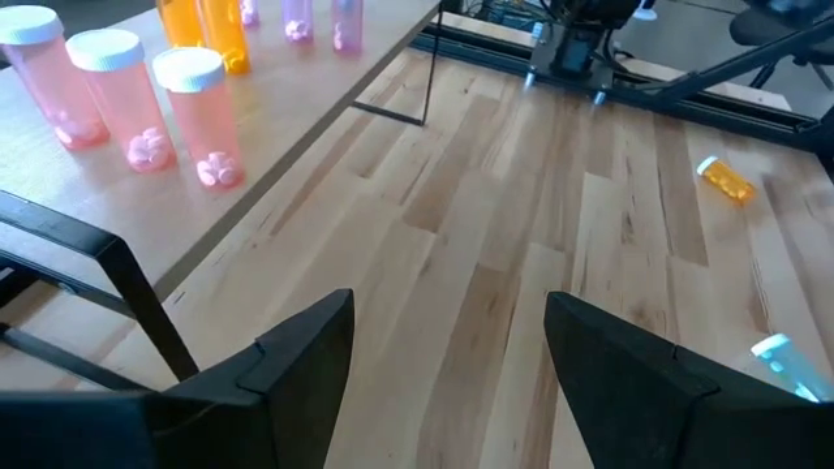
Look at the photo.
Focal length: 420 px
Input: Tell me the horizontal and vertical moves to align the end effector with the pale pink bottle @ column 189, row 72.
(A) right: 10 centimetres, down: 6 centimetres (B) right: 10 centimetres, up: 6 centimetres (C) left: 10 centimetres, down: 6 centimetres (D) left: 10 centimetres, up: 6 centimetres
Output: (D) left: 10 centimetres, up: 6 centimetres
Input: how do i move the hand so it points straight at the pale red bottle @ column 106, row 51, left/right and up/down
(A) right: 14 centimetres, up: 7 centimetres (B) left: 14 centimetres, up: 7 centimetres (C) left: 14 centimetres, down: 7 centimetres (D) right: 14 centimetres, down: 7 centimetres
Output: (B) left: 14 centimetres, up: 7 centimetres
Input: Along the gripper's pointing direction, how far is the fingertip plane from the pale red bottle @ column 106, row 51?
(A) 40 centimetres (B) 9 centimetres (C) 4 centimetres (D) 19 centimetres
Output: (B) 9 centimetres
